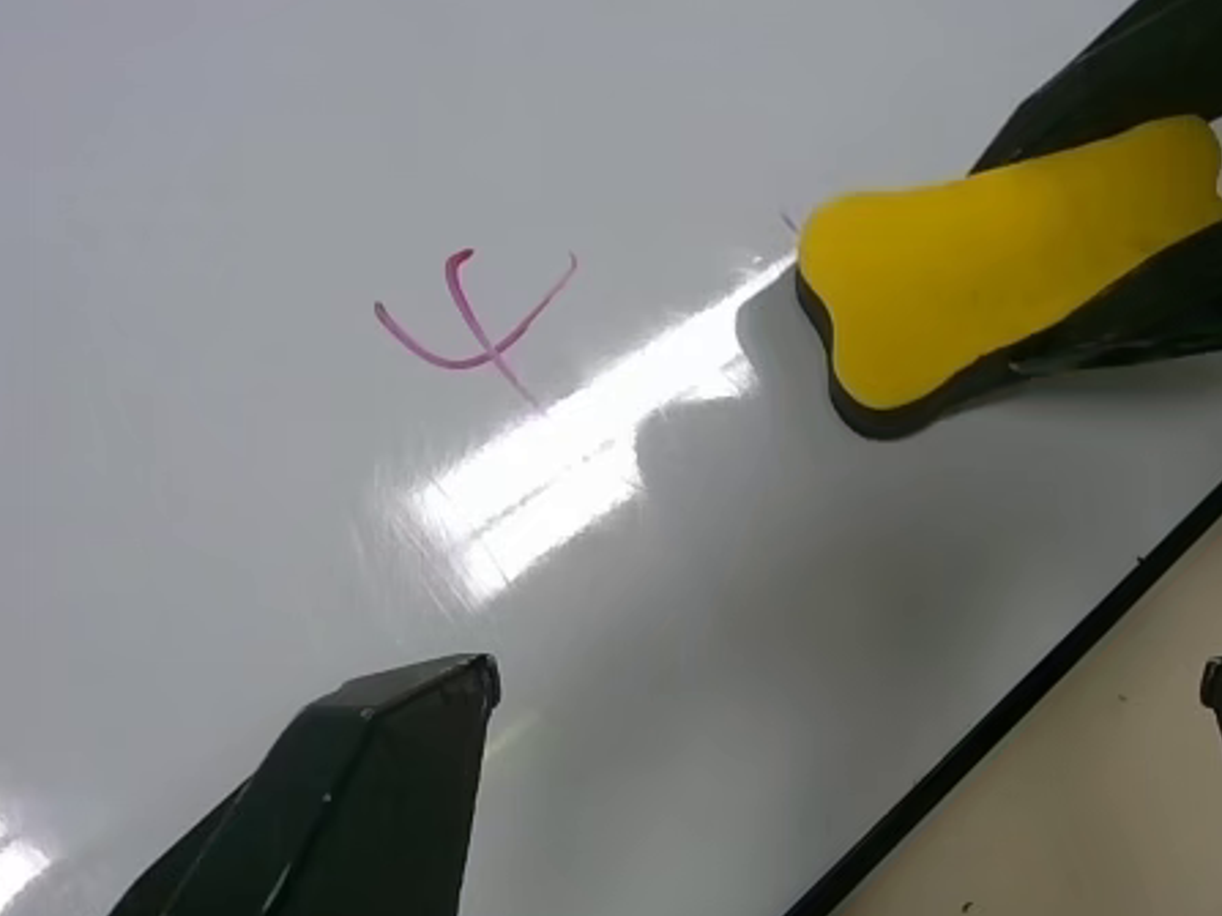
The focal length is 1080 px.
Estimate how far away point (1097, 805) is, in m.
0.176
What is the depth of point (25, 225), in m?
0.144
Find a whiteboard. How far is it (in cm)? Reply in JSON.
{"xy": [195, 501], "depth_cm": 14.4}
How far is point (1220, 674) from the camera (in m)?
0.105
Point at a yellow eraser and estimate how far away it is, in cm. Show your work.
Location: (928, 280)
Opposite edges: (820, 333), (1219, 196)
Apparent size = √((1219 - 820)² + (333 - 196)²) = 422 px
Physical size ≈ 6.7 cm
Depth = focal length × physical size / apparent size = 1080 × 6.7 / 422 = 17.1 cm
